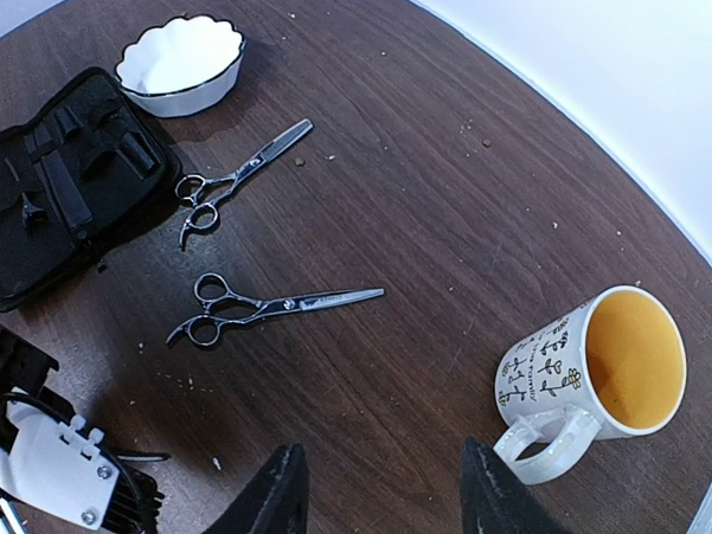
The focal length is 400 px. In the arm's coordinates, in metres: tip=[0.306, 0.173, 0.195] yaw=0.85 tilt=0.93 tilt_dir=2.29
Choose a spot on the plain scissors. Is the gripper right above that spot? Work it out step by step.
Plain scissors: pixel (204, 323)
Going straight down, the gripper lands at: (338, 455)
Gap right in the image ≈ -0.103 m
Gap up in the image ≈ 0.089 m
Image right, in the arm's axes = (cos(yaw), sin(yaw)) = (cos(0.85), sin(0.85)) = (0.660, 0.751)
Image up, in the arm's axes = (-sin(yaw), cos(yaw)) = (-0.751, 0.660)
Move = gap right * image right + gap up * image up = -0.103 * (0.660, 0.751) + 0.089 * (-0.751, 0.660) = (-0.135, -0.019) m
New position = tip + move = (0.306, 0.173) + (-0.135, -0.019) = (0.171, 0.154) m
Length of the move = sqrt((-0.135)^2 + (-0.019)^2) = 0.136 m
Lined up (within 0.02 m)? 0.136 >= 0.02, so no
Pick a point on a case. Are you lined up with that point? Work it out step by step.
Case: pixel (81, 172)
Going straight down, the gripper lands at: (338, 455)
Gap right in the image ≈ -0.256 m
Gap up in the image ≈ 0.213 m
Image right, in the arm's axes = (cos(yaw), sin(yaw)) = (cos(0.85), sin(0.85)) = (0.660, 0.751)
Image up, in the arm's axes = (-sin(yaw), cos(yaw)) = (-0.751, 0.660)
Move = gap right * image right + gap up * image up = -0.256 * (0.660, 0.751) + 0.213 * (-0.751, 0.660) = (-0.329, -0.052) m
New position = tip + move = (0.306, 0.173) + (-0.329, -0.052) = (-0.023, 0.121) m
Length of the move = sqrt((-0.329)^2 + (-0.052)^2) = 0.333 m
Lined up (within 0.02 m)? 0.333 >= 0.02, so no
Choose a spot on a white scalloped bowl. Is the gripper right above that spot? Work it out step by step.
White scalloped bowl: pixel (180, 66)
Going straight down, the gripper lands at: (338, 455)
Gap right in the image ≈ -0.197 m
Gap up in the image ≈ 0.365 m
Image right, in the arm's axes = (cos(yaw), sin(yaw)) = (cos(0.85), sin(0.85)) = (0.660, 0.751)
Image up, in the arm's axes = (-sin(yaw), cos(yaw)) = (-0.751, 0.660)
Move = gap right * image right + gap up * image up = -0.197 * (0.660, 0.751) + 0.365 * (-0.751, 0.660) = (-0.404, 0.093) m
New position = tip + move = (0.306, 0.173) + (-0.404, 0.093) = (-0.098, 0.266) m
Length of the move = sqrt((-0.404)^2 + 0.093^2) = 0.415 m
Lined up (within 0.02 m)? 0.415 >= 0.02, so no
